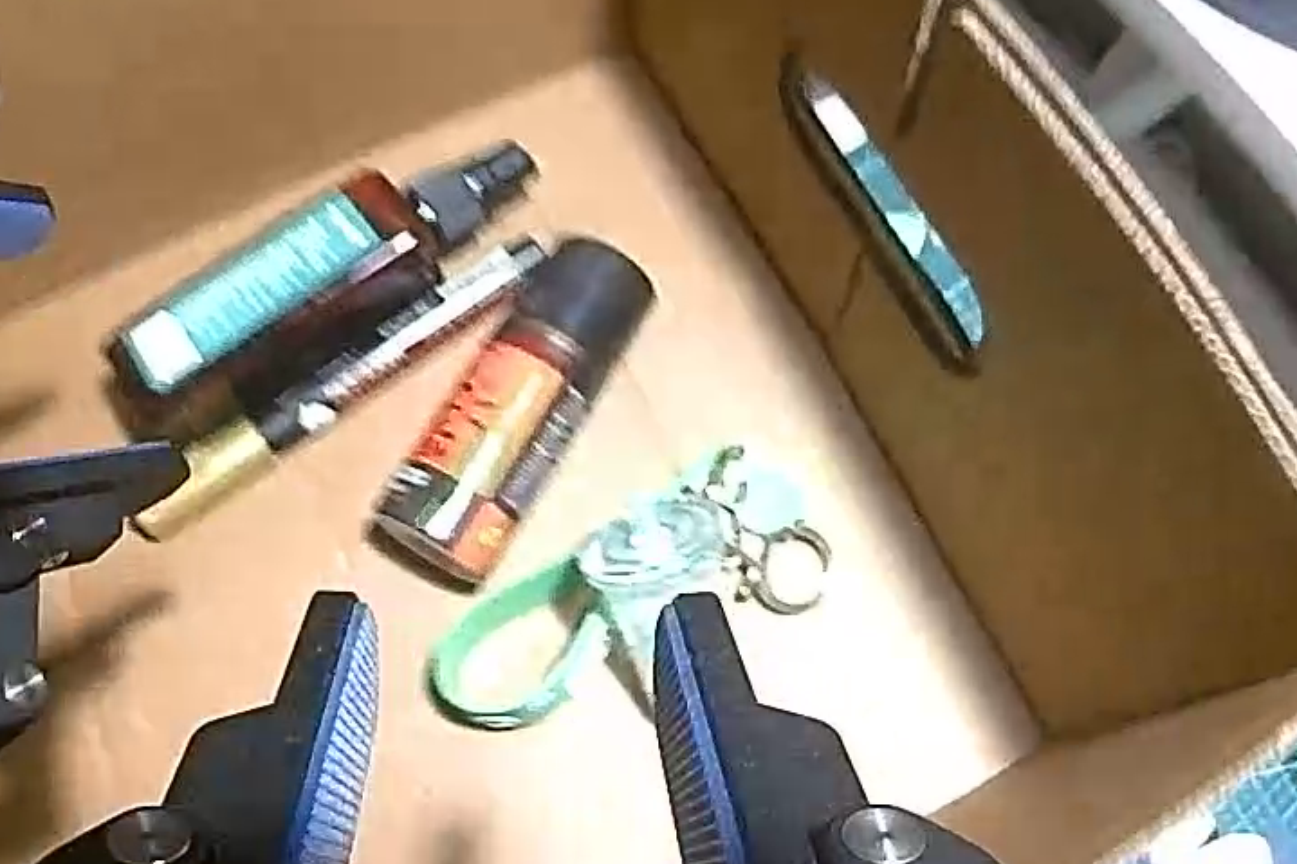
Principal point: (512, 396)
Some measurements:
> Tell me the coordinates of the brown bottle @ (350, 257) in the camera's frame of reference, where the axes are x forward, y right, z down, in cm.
(30.5, -4.3, -2.5)
